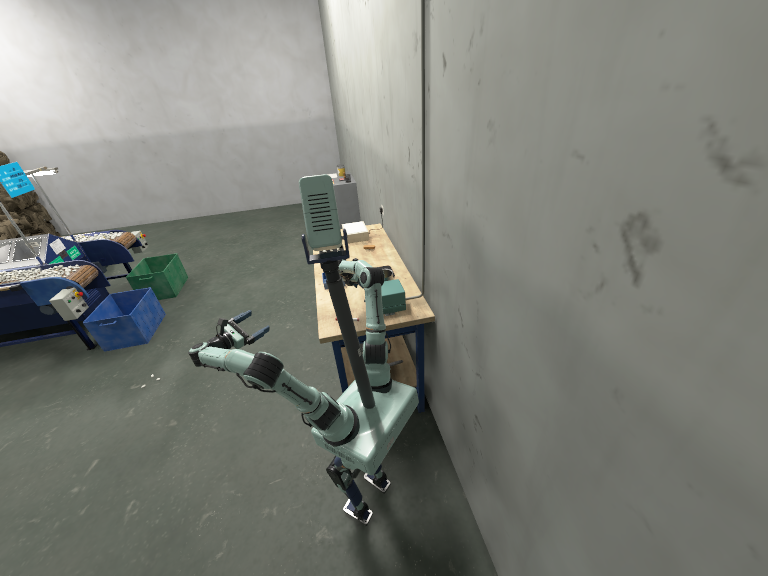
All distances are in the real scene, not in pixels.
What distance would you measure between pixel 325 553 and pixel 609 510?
1.50 metres

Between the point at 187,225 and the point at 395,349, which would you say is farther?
the point at 187,225

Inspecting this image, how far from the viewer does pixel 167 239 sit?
18.200ft

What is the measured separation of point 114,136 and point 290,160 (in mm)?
2943

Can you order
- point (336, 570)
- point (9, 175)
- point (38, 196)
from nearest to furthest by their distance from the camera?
point (336, 570), point (9, 175), point (38, 196)

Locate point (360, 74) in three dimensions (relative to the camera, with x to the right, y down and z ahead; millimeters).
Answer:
(-200, -1818, 2702)

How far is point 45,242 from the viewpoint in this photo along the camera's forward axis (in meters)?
3.06

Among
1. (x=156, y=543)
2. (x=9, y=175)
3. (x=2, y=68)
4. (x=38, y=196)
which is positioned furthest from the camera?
(x=38, y=196)

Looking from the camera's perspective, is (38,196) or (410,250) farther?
(38,196)

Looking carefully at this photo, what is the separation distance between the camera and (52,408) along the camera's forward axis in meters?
2.57

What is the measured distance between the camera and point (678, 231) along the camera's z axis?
0.47 m

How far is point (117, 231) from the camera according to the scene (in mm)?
3724

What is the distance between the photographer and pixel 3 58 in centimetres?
476.4

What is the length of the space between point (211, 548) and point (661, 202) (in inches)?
92.87

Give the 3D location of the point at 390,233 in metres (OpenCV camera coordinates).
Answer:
(0.054, -0.453, 2.636)

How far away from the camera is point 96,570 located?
5.399 feet

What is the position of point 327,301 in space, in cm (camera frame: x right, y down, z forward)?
(-35.2, 8.4, 197.5)

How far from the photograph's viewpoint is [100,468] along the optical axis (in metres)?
2.11

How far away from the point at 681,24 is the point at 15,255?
15.293 feet

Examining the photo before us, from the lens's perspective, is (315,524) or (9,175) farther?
(9,175)

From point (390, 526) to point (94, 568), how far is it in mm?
1554

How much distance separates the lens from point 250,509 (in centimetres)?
183.6

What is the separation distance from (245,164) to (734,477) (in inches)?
279.16
